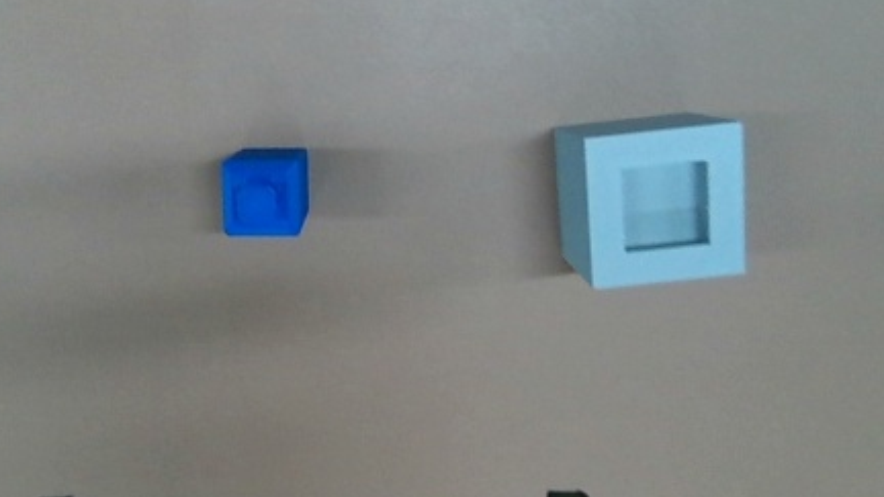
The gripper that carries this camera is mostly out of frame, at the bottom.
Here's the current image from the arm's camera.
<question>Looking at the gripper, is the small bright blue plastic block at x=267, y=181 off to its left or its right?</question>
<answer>left</answer>
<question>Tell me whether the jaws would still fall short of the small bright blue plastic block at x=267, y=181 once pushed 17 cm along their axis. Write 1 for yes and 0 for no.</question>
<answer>1</answer>
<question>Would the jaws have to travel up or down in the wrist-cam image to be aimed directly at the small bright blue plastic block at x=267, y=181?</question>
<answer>up</answer>
